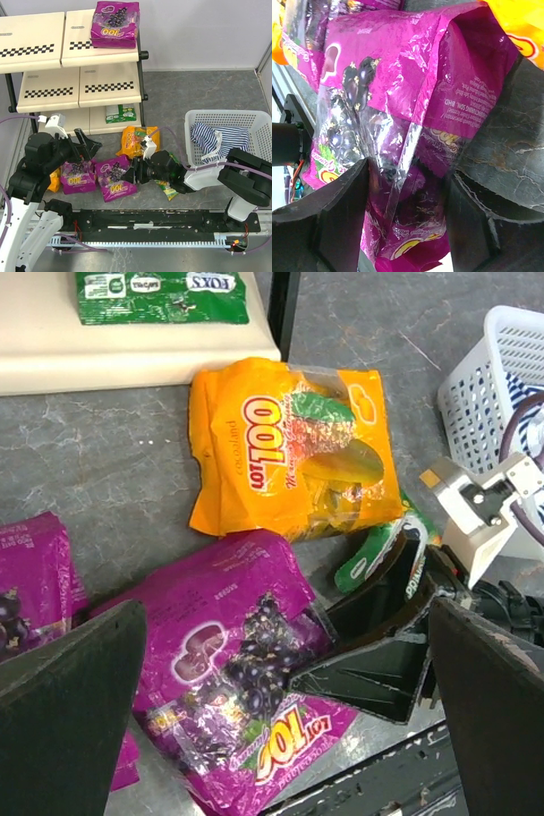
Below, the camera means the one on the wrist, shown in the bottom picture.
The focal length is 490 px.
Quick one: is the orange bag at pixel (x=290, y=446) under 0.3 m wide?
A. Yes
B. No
A. Yes
